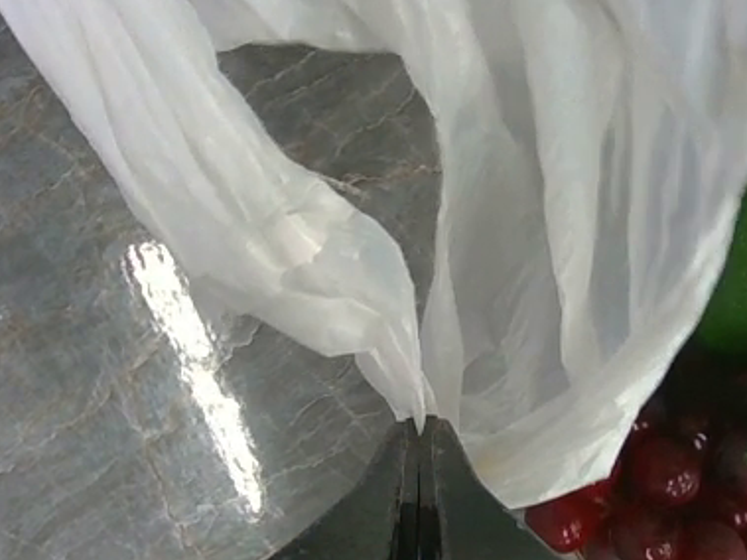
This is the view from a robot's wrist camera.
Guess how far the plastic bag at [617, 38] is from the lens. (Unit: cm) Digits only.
16.6

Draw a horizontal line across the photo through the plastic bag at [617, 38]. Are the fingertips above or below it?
below

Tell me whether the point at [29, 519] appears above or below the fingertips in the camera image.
below

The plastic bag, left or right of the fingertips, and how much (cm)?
right by 4.2

